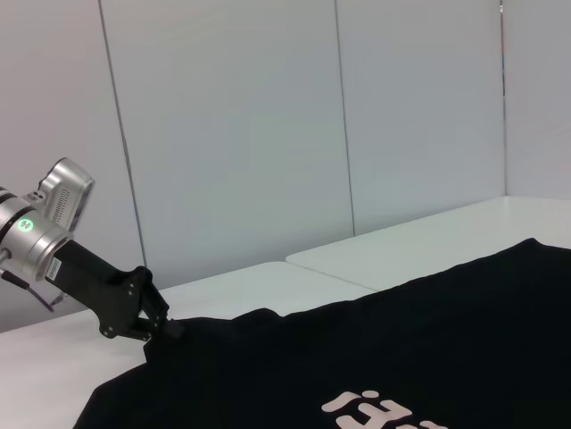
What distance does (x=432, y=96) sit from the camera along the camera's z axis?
1.052 m

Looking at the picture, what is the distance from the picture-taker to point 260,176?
0.922 metres

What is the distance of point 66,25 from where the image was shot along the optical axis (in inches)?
30.07

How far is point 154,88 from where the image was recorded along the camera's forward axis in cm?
82.7

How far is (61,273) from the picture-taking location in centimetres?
56.6

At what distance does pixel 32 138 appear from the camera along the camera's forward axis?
76.0cm

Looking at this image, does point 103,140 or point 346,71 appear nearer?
point 103,140

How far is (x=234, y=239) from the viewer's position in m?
0.914

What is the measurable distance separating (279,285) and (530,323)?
0.333 m

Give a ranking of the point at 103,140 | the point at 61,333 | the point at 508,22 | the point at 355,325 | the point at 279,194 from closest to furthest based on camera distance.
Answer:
1. the point at 355,325
2. the point at 61,333
3. the point at 103,140
4. the point at 279,194
5. the point at 508,22

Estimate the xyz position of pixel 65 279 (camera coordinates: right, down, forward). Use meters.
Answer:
(-0.234, 0.065, 0.567)

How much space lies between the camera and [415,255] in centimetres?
83.4

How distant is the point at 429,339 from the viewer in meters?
0.536

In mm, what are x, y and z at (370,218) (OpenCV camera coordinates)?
(154, 4, 1037)

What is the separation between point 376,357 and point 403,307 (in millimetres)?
128

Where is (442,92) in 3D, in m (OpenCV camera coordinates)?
(0.296, -0.241, 1.061)

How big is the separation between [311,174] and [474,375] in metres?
0.561

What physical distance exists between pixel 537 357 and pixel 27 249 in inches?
19.66

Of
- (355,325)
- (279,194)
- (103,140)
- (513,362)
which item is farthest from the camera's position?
(279,194)

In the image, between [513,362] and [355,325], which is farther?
[355,325]

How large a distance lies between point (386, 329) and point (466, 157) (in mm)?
644

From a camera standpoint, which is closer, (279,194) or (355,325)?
(355,325)

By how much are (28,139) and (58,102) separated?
0.067m
